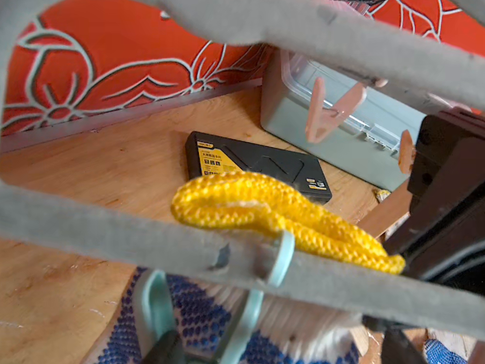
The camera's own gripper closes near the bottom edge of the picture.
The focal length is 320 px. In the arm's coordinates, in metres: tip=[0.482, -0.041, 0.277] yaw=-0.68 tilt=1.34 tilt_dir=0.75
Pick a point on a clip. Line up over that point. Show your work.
Clip: pixel (230, 346)
Going straight down, the gripper lands at: (254, 363)
Error right in the image ≈ -0.013 m
Error up in the image ≈ 0.000 m
Image right, in the arm's axes = (cos(yaw), sin(yaw)) = (cos(-0.68), sin(-0.68)) = (0.778, -0.629)
Image up, in the arm's axes = (-sin(yaw), cos(yaw)) = (0.629, 0.778)
Move = error right × image right + error up × image up = -0.013 × (0.778, -0.629) + 0.000 × (0.629, 0.778) = (-0.010, 0.008) m
New position = tip + move = (0.482, -0.041) + (-0.010, 0.008) = (0.472, -0.033) m
Length of the move = √((-0.010)² + 0.008²) = 0.013 m
Lined up already (within 0.02 m)? 0.013 < 0.02, so yes
